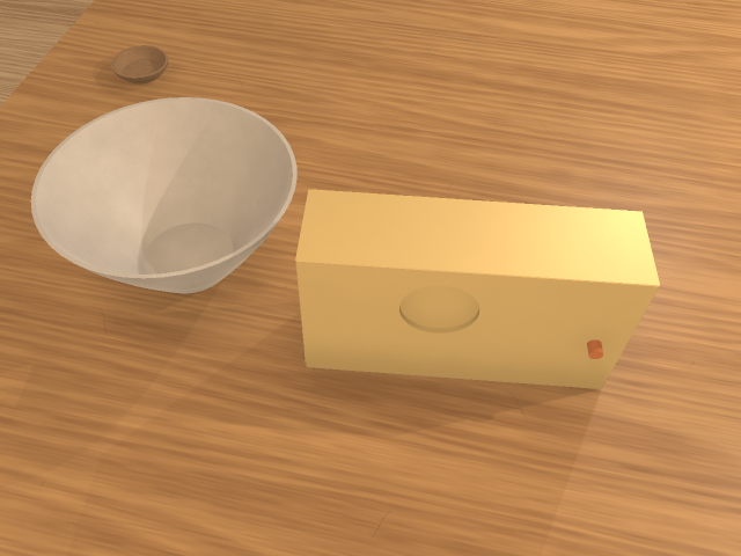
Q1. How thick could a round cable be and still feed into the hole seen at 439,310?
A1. ~4.5 centimetres

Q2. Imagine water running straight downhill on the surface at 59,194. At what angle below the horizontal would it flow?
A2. ~60°

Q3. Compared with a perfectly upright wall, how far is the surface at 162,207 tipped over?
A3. ~35°

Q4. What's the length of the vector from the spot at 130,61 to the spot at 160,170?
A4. ~20.5 centimetres

